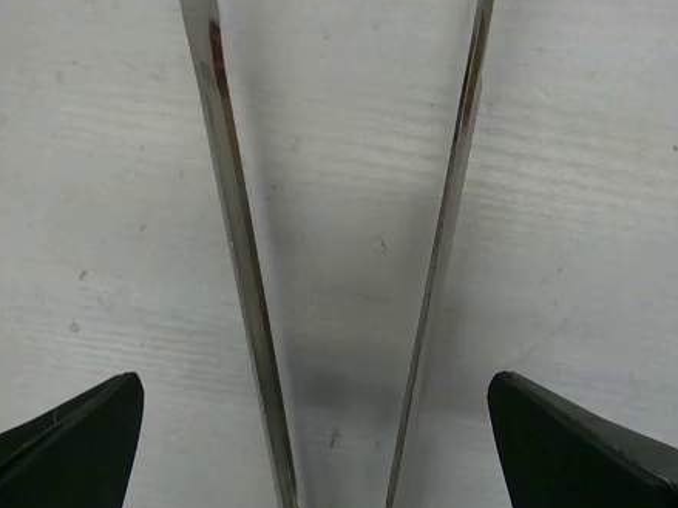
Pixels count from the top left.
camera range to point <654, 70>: 0.18 m
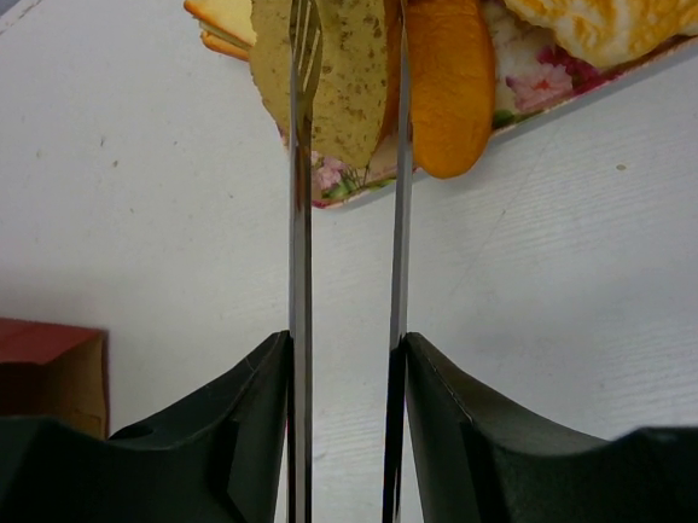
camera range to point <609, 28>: 0.22 m
